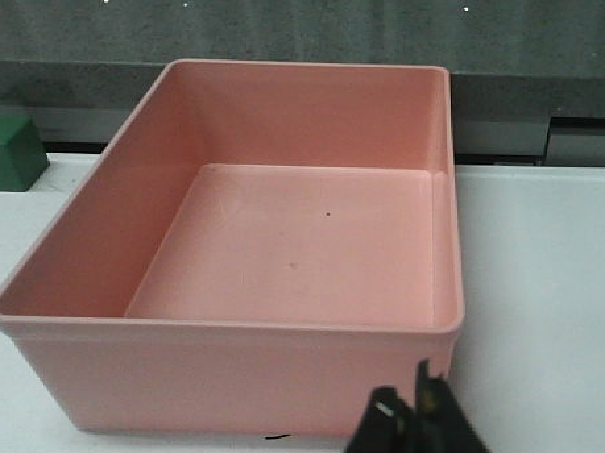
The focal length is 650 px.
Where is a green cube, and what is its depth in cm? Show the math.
Position in the image: (13, 150)
Edge pixels: (15, 115), (15, 190)
Apparent size = 190 - 115 = 75 px
Physical size: about 6.7 cm
Distance from the camera = focal length * physical size / apparent size = 650 * 6.7 / 75 = 58.1 cm
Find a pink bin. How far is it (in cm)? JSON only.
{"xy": [251, 265], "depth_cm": 50.1}
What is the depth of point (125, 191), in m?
0.46
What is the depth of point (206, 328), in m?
0.32
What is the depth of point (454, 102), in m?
0.59
